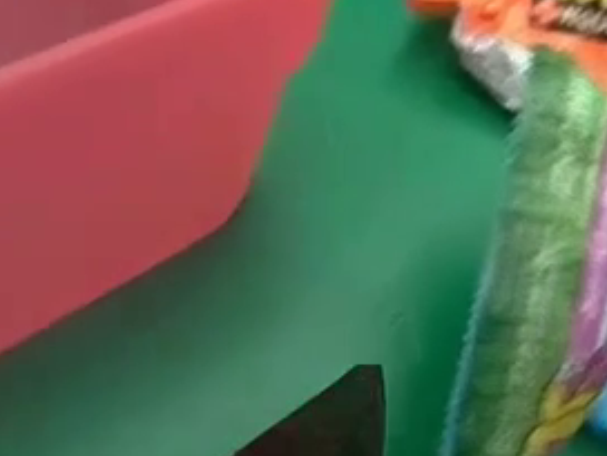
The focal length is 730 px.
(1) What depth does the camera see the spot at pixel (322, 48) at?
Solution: 14.9 cm
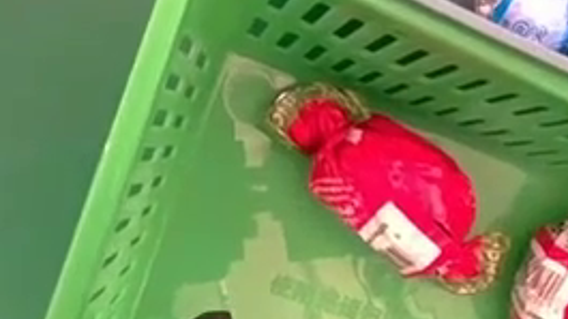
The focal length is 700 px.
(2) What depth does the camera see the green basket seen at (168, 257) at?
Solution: 17.2 cm
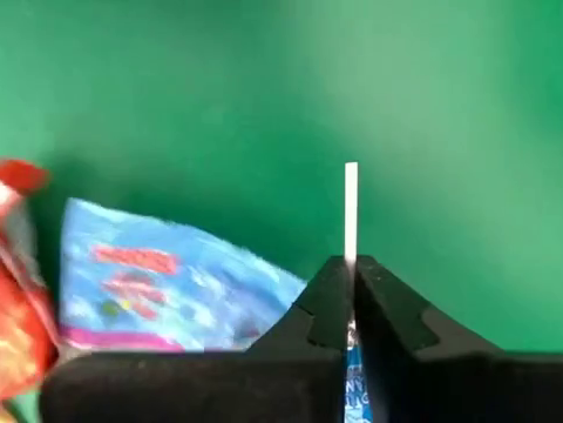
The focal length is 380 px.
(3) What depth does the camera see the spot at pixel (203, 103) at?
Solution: 12.1 cm
